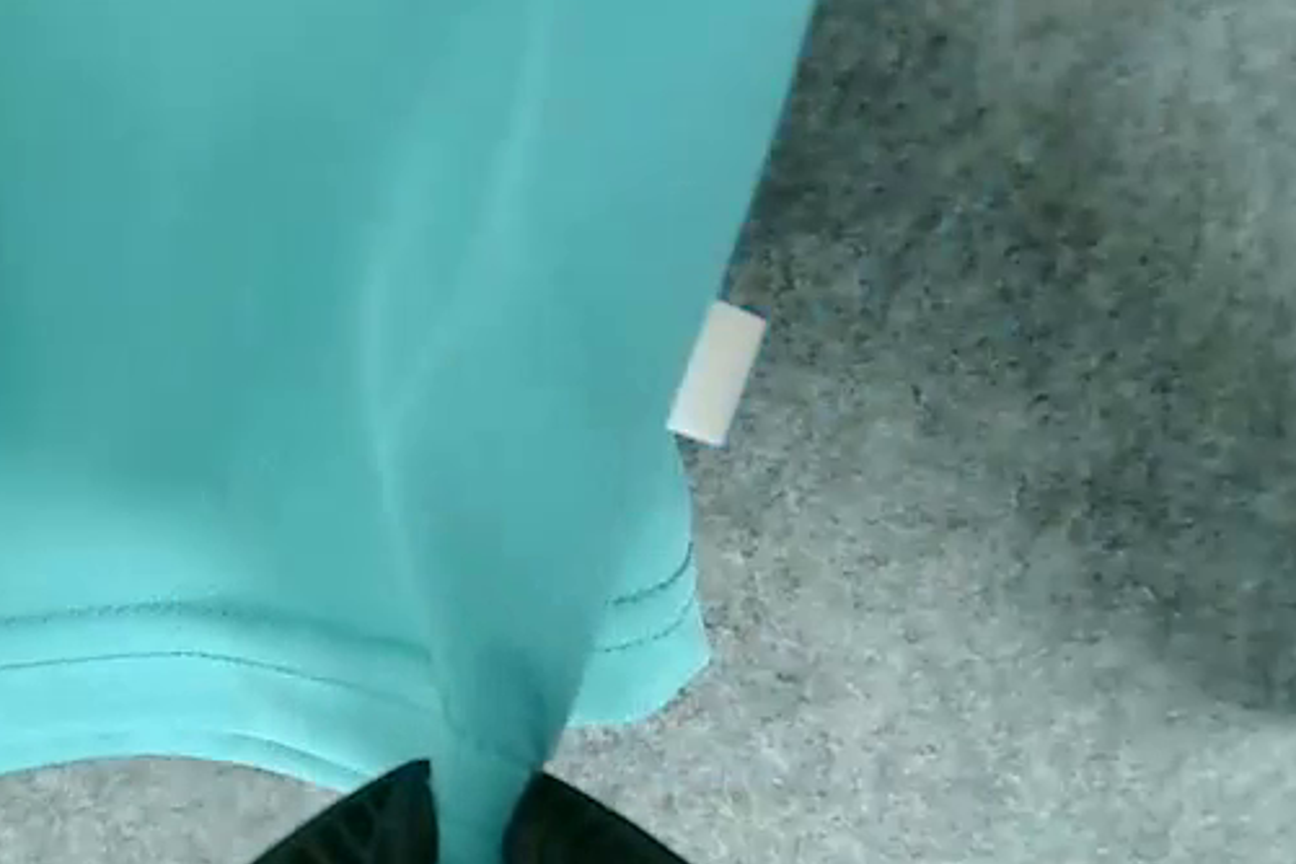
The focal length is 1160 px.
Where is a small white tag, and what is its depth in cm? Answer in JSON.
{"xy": [717, 373], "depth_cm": 16.9}
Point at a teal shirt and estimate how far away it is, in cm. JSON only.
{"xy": [184, 314], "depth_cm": 14.6}
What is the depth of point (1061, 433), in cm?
17.9
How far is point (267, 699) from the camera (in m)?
0.160
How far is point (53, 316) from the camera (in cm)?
14.5
